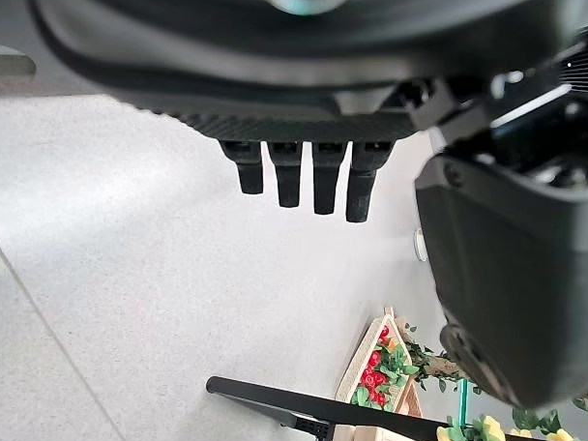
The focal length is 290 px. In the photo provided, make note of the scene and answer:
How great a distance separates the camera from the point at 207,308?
0.663 m

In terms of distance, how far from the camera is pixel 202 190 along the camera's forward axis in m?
0.714

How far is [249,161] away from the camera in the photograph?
0.424 feet

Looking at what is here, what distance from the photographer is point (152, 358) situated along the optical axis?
543mm

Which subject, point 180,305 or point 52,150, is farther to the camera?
point 180,305

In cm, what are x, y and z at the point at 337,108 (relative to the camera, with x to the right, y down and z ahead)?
(0.9, -2.3, 6.2)

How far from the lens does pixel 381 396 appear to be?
988 mm

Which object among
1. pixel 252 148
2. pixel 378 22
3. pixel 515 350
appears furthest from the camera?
pixel 252 148

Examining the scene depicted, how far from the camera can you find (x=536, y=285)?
6.4 cm

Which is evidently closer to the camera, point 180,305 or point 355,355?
point 180,305

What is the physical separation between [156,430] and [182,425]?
54 mm

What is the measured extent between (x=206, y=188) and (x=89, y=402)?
0.467 metres

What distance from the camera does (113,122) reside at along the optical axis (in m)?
0.571

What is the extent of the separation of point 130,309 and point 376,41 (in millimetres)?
603

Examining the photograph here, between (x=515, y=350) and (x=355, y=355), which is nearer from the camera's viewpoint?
(x=515, y=350)

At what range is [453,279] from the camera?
0.271 feet

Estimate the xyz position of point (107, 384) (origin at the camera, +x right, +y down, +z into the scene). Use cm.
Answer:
(-30.6, 27.0, 47.8)

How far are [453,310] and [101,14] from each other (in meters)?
0.108

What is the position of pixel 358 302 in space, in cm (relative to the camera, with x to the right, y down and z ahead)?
(27.8, 34.9, 123.2)

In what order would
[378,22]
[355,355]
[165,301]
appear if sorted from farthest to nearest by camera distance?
[355,355] > [165,301] > [378,22]

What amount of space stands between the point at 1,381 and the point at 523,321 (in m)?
0.580

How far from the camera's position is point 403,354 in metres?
1.086

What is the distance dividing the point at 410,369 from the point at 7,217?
1186 mm
